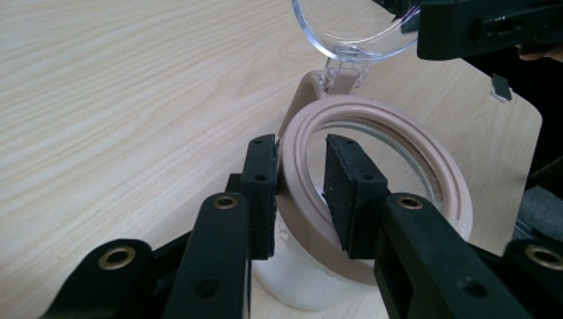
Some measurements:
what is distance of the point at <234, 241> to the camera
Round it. around 6 cm
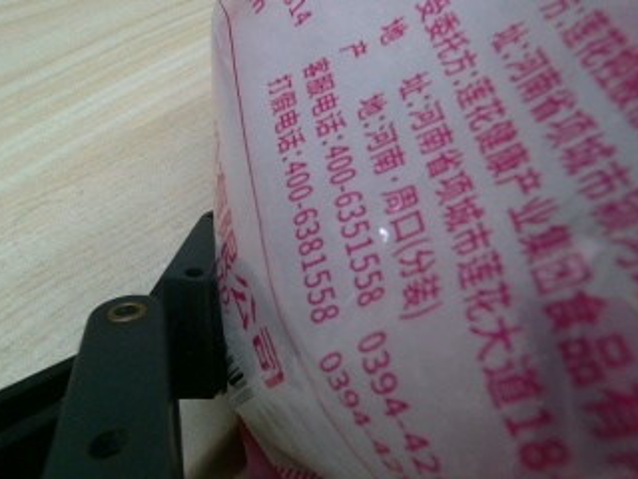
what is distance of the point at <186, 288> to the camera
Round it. around 8 cm
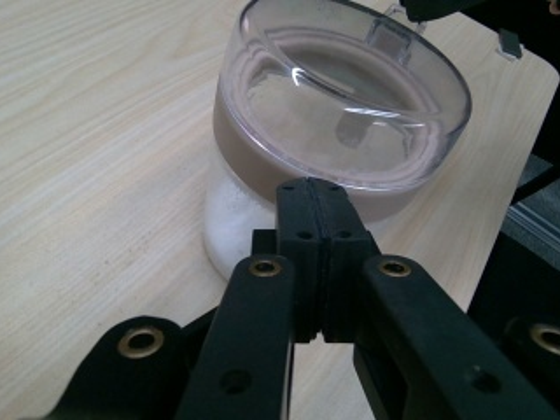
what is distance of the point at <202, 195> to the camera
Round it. around 21 cm
